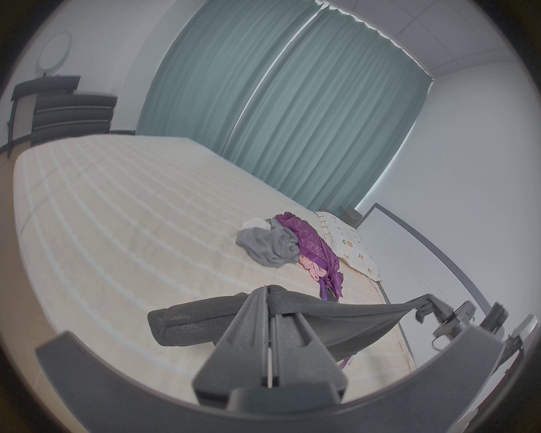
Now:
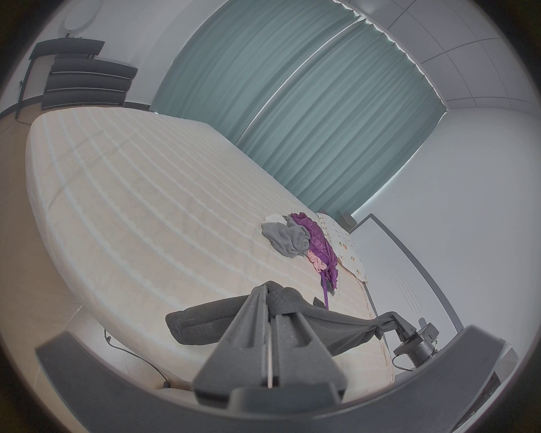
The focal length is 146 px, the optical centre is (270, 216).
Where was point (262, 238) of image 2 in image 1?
[235, 248]
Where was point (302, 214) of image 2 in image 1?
[287, 214]
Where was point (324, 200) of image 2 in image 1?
[323, 197]
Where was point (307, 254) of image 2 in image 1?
[299, 260]
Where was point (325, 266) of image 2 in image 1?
[324, 272]
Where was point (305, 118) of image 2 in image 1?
[287, 114]
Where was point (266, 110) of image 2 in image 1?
[246, 114]
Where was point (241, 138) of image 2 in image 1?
[226, 147]
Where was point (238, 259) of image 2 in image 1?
[195, 277]
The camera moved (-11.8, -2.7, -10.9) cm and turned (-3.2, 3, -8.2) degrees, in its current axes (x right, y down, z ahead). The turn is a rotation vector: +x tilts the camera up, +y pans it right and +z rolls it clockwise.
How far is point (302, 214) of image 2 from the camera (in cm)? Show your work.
In image 1: (287, 214)
Lens distortion: small
With the camera's turn undone = (287, 214) rotated by (3.2, -3, 8.2) degrees = (280, 208)
Disparity in x = 280 - 302 = -22 px
Pixels from centre = 280 - 270 = 10 px
Depth = (focal length × move right - pixels from centre × move ahead) / disparity = (146 × (-11.8) - 10 × (-10.9)) / (-22) = (-1722.8 - (-109)) / (-22) = -1613.8 / (-22) = 73.4 cm
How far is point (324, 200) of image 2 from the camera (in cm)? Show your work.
In image 1: (323, 197)
Lens distortion: small
With the camera's turn undone = (323, 197) rotated by (3.2, -3, 8.2) degrees = (318, 196)
Disparity in x = 318 - 324 = -6 px, too small to triangulate
Estimated depth ≈ 177.5 cm
